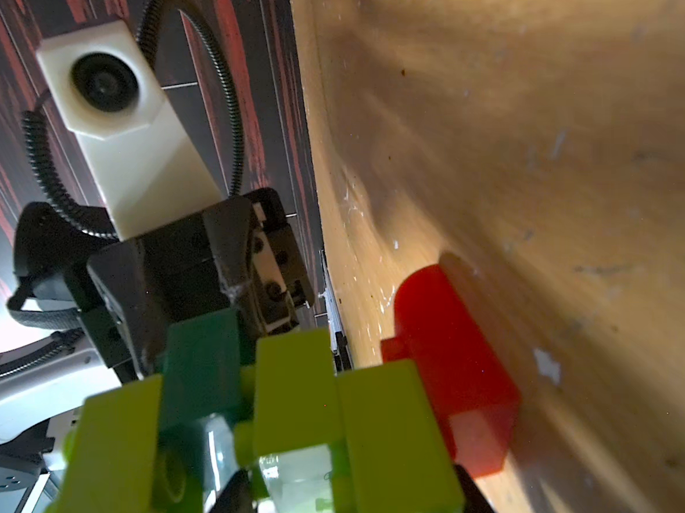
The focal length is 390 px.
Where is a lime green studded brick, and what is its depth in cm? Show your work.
Position in the image: (408, 509)
Endpoints: (351, 482), (449, 459)
Span in pixels = √((449 - 351)² + (482 - 459)²) = 101 px
Actual span ≈ 1.9 cm
Distance from the camera = focal length · actual span / span in pixels = 390 · 1.9 / 101 = 7.3 cm
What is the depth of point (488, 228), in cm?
7.9
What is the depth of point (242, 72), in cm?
62.7
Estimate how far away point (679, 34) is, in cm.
3.7
